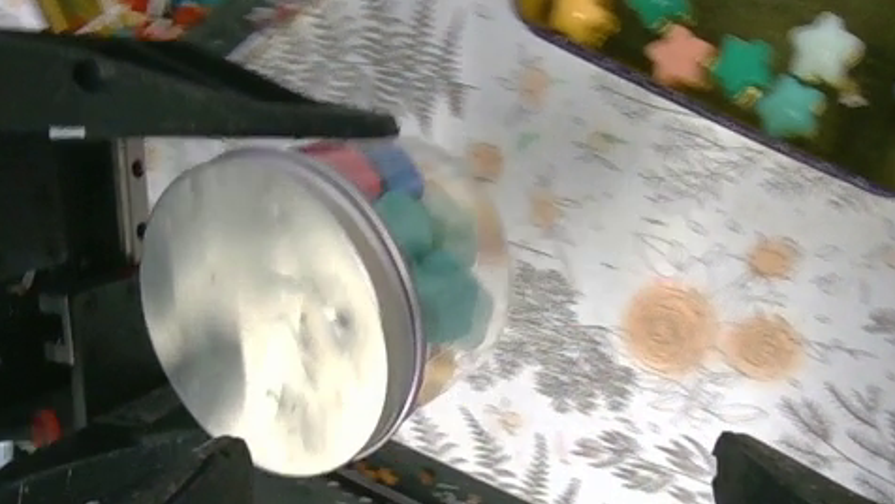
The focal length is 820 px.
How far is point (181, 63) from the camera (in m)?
0.24
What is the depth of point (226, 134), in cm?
21.2
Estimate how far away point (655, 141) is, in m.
0.35
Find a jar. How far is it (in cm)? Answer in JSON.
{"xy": [326, 258], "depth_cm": 18.5}
